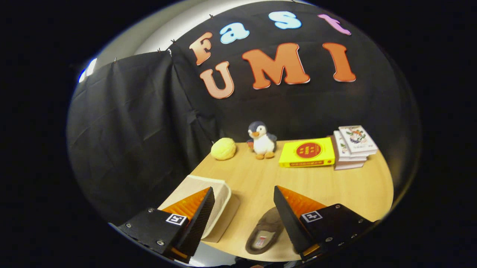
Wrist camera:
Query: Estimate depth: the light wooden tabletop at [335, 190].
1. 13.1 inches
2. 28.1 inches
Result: 1.
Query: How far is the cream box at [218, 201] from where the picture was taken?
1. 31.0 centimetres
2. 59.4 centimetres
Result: 1.
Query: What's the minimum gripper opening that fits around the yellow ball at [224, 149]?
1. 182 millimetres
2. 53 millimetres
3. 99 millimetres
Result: 1.
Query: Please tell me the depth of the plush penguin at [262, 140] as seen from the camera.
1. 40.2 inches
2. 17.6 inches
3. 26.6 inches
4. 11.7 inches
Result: 3.
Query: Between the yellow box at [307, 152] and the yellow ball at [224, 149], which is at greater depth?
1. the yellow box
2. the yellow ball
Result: 2.
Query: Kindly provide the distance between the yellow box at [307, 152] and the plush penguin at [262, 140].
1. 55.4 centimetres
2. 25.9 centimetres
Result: 2.
